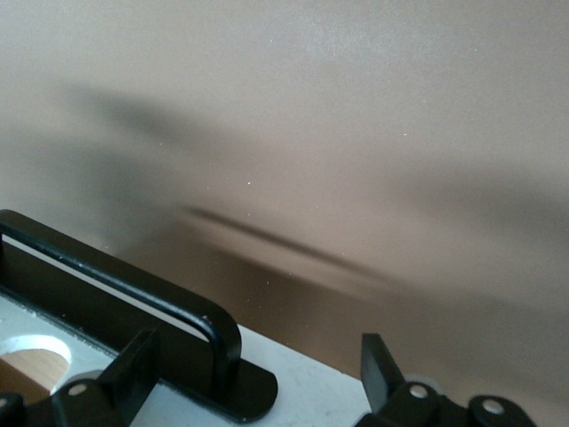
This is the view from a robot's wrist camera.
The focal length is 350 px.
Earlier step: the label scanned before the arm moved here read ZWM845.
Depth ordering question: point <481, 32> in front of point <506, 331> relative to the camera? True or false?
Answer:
true
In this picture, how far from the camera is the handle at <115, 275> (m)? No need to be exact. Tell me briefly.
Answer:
The handle at <115, 275> sits about 0.15 metres away.
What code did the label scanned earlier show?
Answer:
ZWM845
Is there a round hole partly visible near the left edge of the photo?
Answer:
Yes, there is.
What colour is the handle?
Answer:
The handle is black.
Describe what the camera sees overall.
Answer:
A dark bar-shaped handle is mounted on a pale panel in the lower left, with dark gripper parts along the bottom edge. Behind them is a smooth, greyish-brown surface with blurry shadows or reflections and a few tiny light specks.
